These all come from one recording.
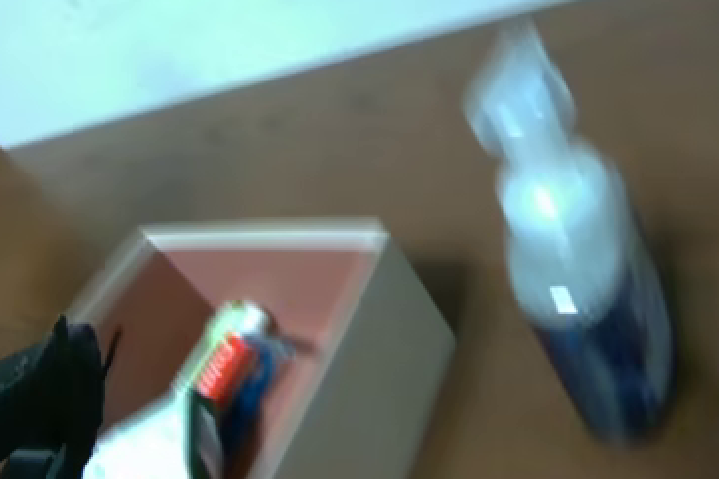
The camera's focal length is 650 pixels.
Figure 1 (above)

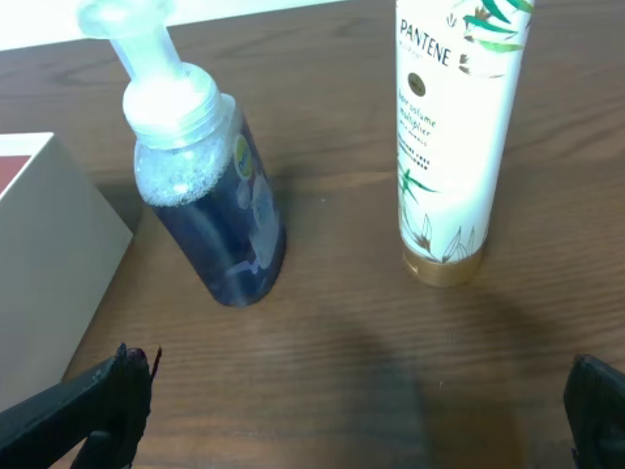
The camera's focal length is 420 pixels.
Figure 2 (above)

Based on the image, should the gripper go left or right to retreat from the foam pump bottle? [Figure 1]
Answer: left
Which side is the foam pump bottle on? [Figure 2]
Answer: left
